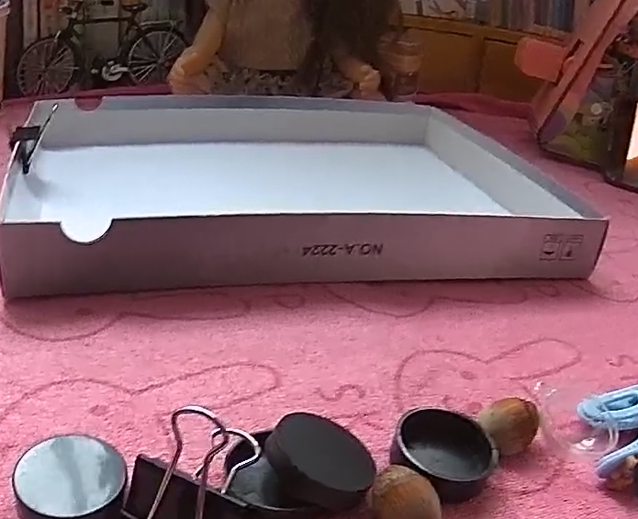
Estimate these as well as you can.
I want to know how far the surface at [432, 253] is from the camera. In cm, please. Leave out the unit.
32.1
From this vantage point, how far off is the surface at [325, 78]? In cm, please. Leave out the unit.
59.6
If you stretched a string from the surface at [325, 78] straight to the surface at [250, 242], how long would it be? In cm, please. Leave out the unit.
34.4
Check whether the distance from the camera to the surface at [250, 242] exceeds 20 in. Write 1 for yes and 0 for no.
0
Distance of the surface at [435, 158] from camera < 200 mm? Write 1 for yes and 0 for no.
0
